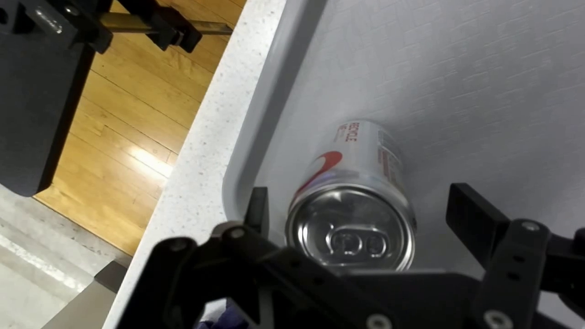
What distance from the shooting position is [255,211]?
0.440ft

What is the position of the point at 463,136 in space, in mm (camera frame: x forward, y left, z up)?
(218, -109, 16)

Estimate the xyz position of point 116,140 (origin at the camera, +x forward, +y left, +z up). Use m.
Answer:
(1.326, 0.713, 0.080)

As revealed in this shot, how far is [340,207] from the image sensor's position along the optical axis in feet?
0.449

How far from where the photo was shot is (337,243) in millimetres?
142

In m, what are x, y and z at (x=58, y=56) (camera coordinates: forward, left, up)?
(0.258, 0.183, 0.081)

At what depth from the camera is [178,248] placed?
4.10 inches

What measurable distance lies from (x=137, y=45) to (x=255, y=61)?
1121 millimetres

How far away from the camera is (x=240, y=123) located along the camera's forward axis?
0.814ft

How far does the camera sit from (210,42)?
110.7 cm

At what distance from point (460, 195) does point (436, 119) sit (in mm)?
83

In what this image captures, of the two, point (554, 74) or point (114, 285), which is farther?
point (114, 285)

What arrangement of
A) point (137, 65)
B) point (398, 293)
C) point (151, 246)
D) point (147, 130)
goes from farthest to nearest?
point (147, 130), point (137, 65), point (151, 246), point (398, 293)

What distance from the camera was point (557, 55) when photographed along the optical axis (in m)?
0.191

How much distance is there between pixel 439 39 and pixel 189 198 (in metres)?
0.220

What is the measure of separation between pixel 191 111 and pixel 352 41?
1099 mm

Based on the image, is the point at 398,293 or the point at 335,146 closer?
the point at 398,293

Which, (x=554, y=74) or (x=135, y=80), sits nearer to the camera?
(x=554, y=74)

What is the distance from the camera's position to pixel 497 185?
0.224 metres

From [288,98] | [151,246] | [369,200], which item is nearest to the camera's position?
[369,200]

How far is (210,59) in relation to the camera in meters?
1.129

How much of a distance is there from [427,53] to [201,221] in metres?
0.216

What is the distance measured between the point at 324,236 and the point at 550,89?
0.550ft
